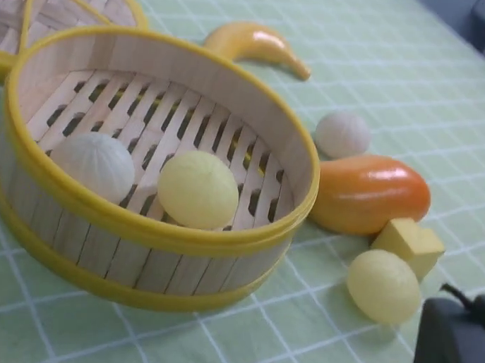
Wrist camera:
Q: I want to know how far the yellow bun @ (382,282) is from the basket @ (128,83).
A: 24.3 centimeters
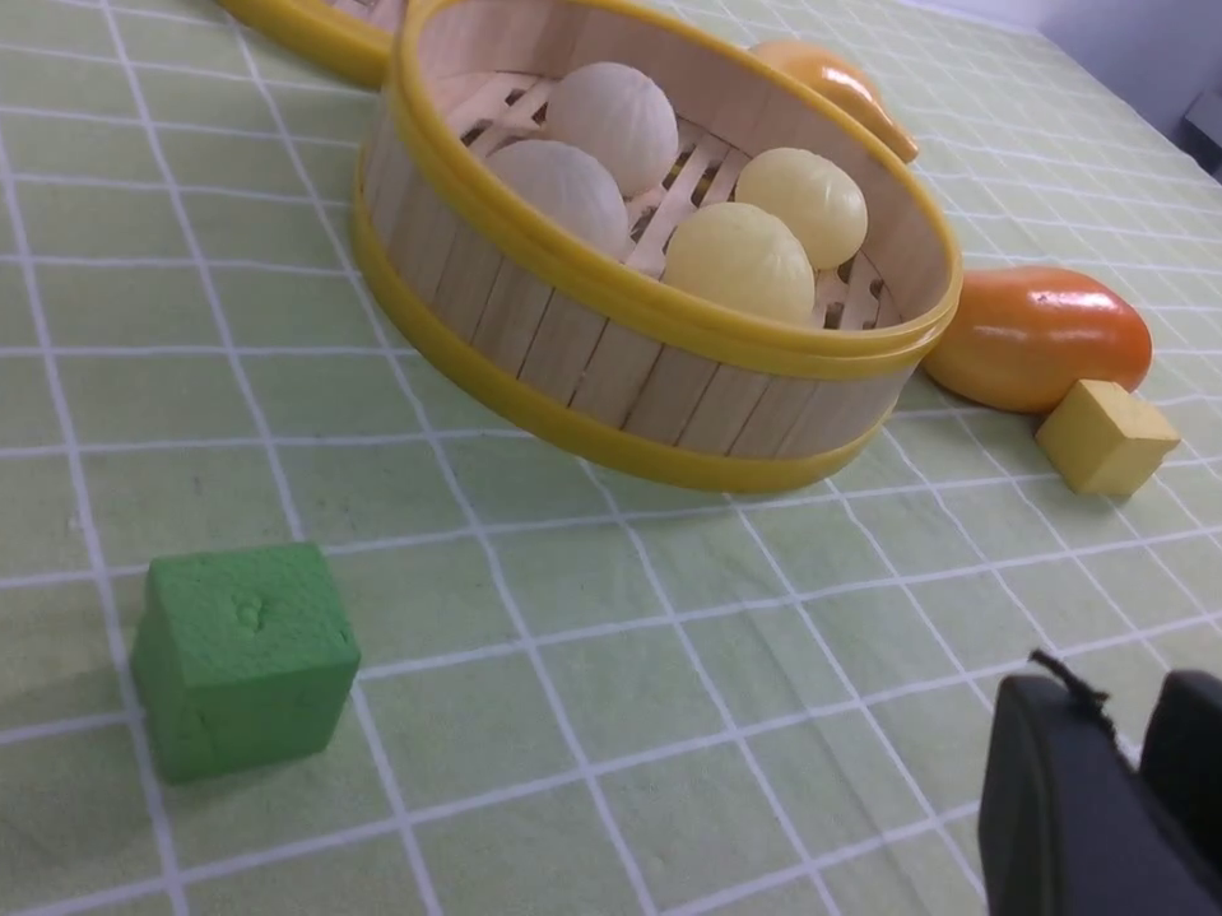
Q: I want to know how far the green cube @ (247,650) is from the basket @ (706,398).
A: 16.4 centimeters
